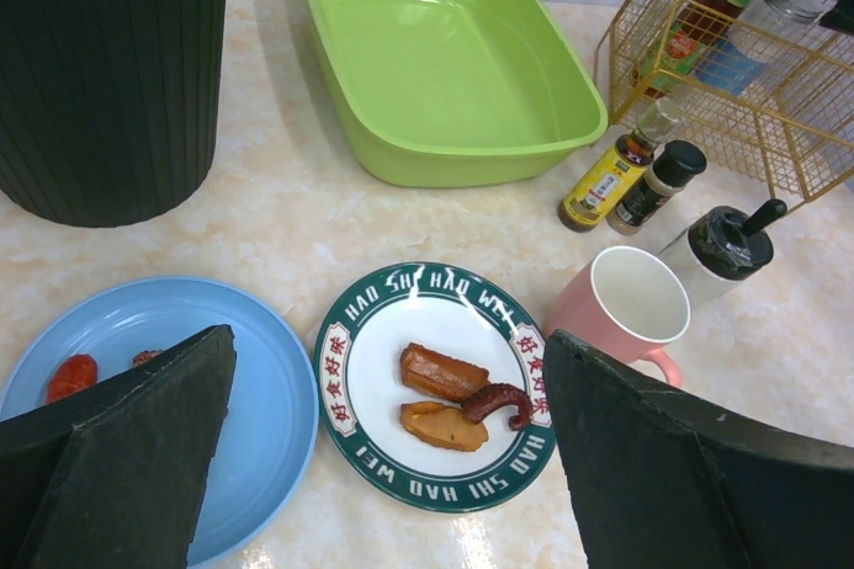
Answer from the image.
(1) If the image were cropped to keep only x < width / 2, would the pink mug be cut out? Answer in JSON.
Solution: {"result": "yes"}
(2) If the photo were rotated 180 degrees, which side would the pink mug end up on, left or right? Answer in JSON.
Solution: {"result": "left"}
